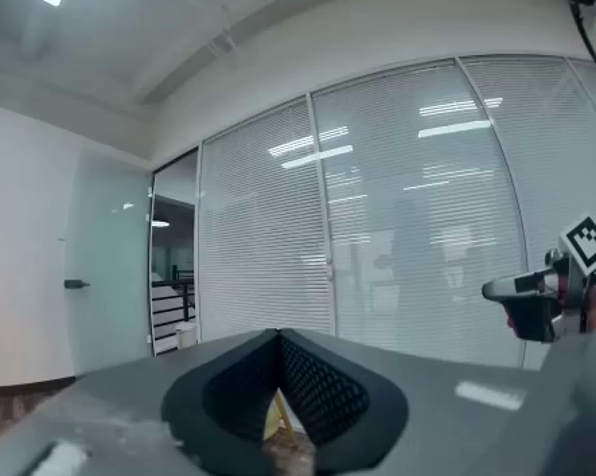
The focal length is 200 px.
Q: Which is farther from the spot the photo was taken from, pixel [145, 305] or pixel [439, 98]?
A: Pixel [145, 305].
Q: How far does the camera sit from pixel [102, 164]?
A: 1.43 m.
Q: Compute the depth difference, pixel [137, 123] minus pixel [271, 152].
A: 0.46 m.
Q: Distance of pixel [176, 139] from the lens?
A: 1.81 m.
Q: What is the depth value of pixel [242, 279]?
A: 1.43 m.
